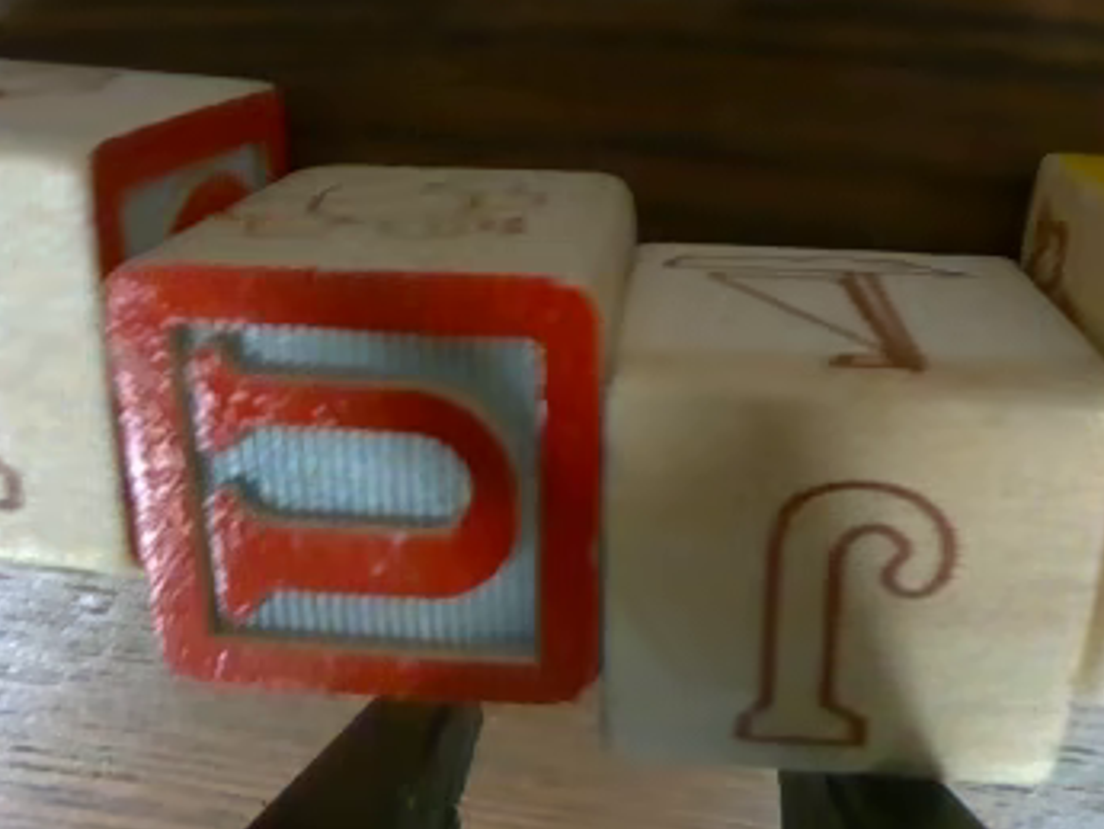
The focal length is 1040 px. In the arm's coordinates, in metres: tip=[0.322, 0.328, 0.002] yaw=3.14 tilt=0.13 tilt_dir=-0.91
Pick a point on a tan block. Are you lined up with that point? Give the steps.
Tan block: at (868, 411)
Going straight down, the gripper lands at: (622, 641)
Gap right in the picture ≈ 0.017 m
Gap up in the picture ≈ 0.040 m
Picture right, in the arm's axes = (cos(yaw), sin(yaw)) = (cos(3.14), sin(3.14)) = (-1.000, 0.002)
Picture up, in the arm's axes = (-sin(yaw), cos(yaw)) = (-0.002, -1.000)
Move = gap right × picture right + gap up × picture up = 0.017 × (-1.000, 0.002) + 0.040 × (-0.002, -1.000) = (-0.017, -0.040) m
Goal = tip + move = (0.322, 0.328) + (-0.017, -0.040) = (0.305, 0.288) m
Distance to move = √((-0.017)² + (-0.040)²) = 0.043 m
Lined up (within 0.02 m)? 0.043 ≥ 0.02, so no
